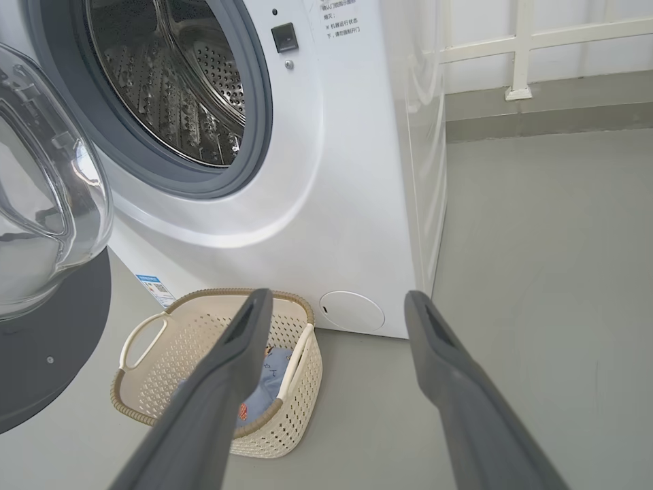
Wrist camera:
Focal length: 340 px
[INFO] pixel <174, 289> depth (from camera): 67 centimetres
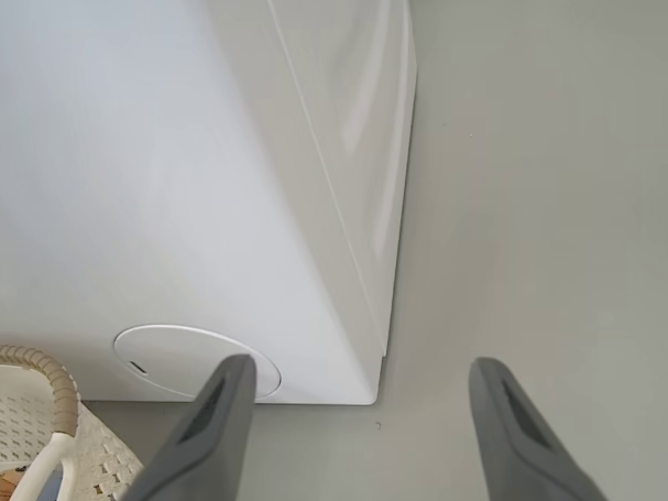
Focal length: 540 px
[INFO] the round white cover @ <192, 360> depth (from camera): 34 centimetres
